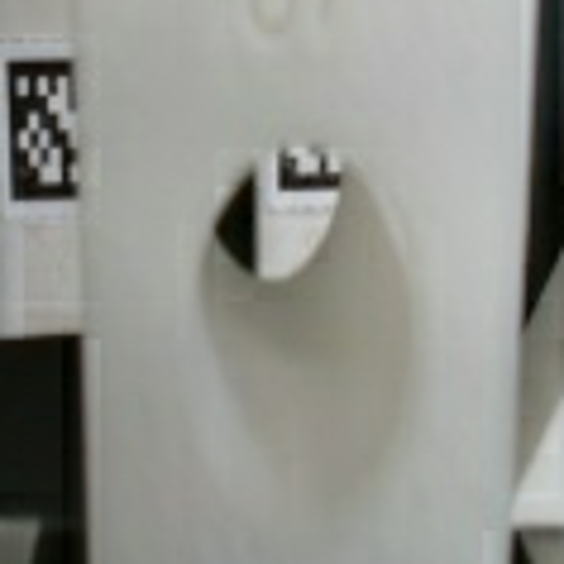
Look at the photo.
[request] Give me the range from the camera to the spot at pixel (69, 117).
A: 13.7 in B: 7.2 in C: 3.8 in D: 25.9 in
[reply] B
[request] how much further back is the spot at pixel (556, 107) compared to the spot at pixel (298, 212)
A: 1.1 in B: 0.7 in
[reply] A
[request] Not the pixel distance, the real one: how far is the spot at pixel (556, 107) from the spot at pixel (279, 241)?
A: 2.0 in B: 1.2 in C: 3.4 in
[reply] C
